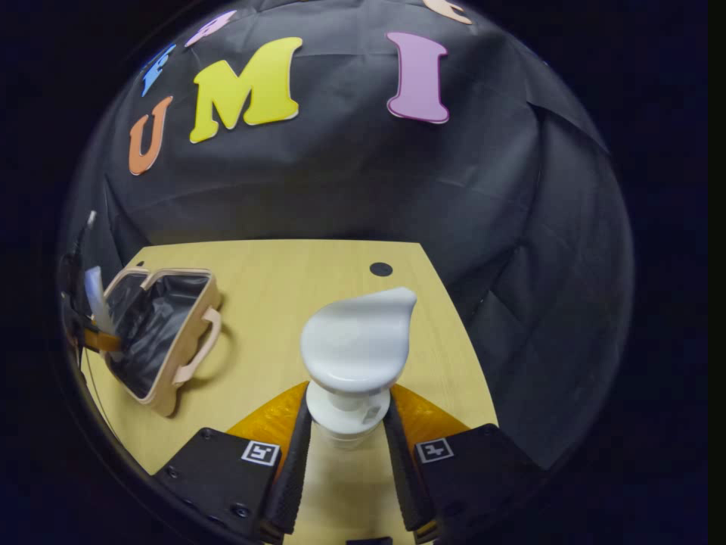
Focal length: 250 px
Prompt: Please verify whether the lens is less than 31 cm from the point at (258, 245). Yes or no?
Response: no

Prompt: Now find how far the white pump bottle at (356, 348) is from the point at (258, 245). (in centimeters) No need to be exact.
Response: 64

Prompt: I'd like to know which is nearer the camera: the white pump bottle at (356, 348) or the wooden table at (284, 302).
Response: white pump bottle

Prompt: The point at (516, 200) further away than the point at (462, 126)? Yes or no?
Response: yes

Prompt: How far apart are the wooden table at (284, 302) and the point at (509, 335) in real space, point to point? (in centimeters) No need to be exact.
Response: 84

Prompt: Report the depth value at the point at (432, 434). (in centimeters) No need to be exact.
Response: 8

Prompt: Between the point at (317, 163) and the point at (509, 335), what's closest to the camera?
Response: point at (317, 163)

